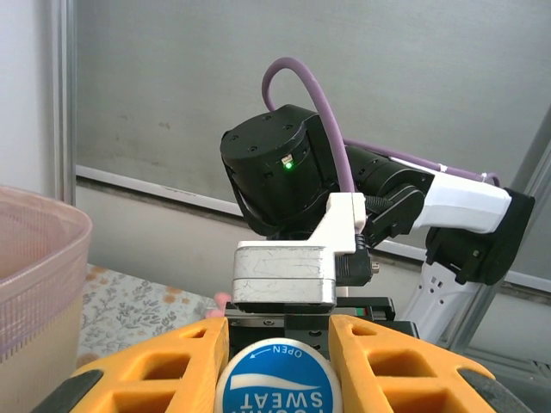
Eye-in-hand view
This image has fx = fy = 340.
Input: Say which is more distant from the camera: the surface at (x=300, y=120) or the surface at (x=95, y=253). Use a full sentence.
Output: Checking the surface at (x=300, y=120) against the surface at (x=95, y=253), the farther from the camera turns out to be the surface at (x=95, y=253).
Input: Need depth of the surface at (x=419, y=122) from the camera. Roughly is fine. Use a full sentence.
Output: From where the picture was taken, the surface at (x=419, y=122) is about 28 in away.
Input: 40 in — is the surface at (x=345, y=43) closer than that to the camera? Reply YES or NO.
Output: YES
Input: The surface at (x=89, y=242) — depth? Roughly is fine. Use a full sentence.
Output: In this image, the depth of the surface at (x=89, y=242) is roughly 17 in.
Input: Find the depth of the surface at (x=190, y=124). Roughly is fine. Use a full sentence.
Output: The camera is separated from the surface at (x=190, y=124) by 32 in.
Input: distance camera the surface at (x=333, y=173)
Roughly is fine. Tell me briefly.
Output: The surface at (x=333, y=173) sits 9 in from the camera.
